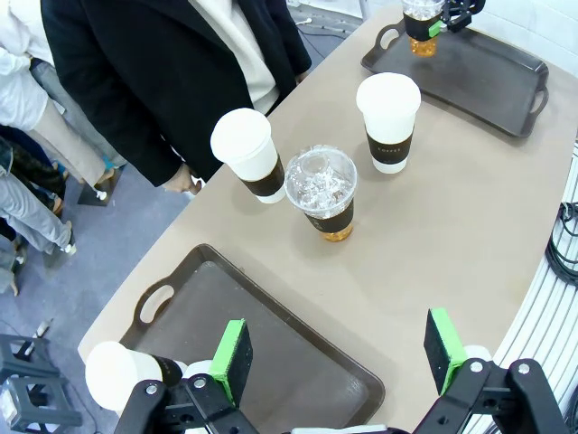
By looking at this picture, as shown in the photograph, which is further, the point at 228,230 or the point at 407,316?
the point at 228,230

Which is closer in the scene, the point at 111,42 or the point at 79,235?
the point at 111,42

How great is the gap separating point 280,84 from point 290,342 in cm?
57.1

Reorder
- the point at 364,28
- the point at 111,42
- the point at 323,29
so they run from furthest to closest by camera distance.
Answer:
the point at 323,29 → the point at 364,28 → the point at 111,42

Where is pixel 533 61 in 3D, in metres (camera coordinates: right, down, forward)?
(0.578, -0.379, 0.548)

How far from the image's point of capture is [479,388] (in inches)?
2.96

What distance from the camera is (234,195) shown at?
608 millimetres

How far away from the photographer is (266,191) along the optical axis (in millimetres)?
544

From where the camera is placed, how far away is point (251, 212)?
0.583 metres

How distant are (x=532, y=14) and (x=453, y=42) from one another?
1.996 ft

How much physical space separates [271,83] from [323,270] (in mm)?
447

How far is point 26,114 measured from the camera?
125.8 centimetres

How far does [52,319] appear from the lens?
1.694 metres

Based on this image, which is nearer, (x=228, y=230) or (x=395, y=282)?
(x=395, y=282)

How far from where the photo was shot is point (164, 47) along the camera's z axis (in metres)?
0.483

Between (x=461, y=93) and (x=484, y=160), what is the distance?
16.7 cm

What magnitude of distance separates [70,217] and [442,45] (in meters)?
2.428

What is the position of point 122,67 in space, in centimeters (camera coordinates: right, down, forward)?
(-29.0, -26.9, 47.7)

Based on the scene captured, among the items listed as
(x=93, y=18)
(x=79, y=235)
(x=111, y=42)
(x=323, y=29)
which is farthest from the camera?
(x=323, y=29)

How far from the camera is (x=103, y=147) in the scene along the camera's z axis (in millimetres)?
1921

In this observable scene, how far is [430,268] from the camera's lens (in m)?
0.463

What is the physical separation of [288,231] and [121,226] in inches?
65.08

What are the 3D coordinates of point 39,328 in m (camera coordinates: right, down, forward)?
(-1.655, 0.710, 1.641)
